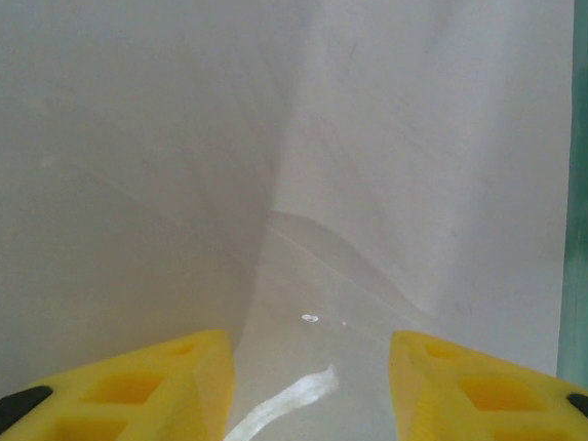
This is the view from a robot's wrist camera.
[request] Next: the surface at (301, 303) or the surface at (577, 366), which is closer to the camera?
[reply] The surface at (301, 303).
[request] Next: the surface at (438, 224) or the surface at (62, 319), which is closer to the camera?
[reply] The surface at (62, 319).
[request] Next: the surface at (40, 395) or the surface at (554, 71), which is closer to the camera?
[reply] The surface at (40, 395).
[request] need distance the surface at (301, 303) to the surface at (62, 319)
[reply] Roughly 2.1 inches.
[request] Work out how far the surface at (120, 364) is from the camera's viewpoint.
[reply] Roughly 2.9 inches.
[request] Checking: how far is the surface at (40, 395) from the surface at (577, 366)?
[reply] Roughly 8.4 inches.
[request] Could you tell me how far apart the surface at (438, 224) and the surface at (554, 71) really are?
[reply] Roughly 3.5 inches.
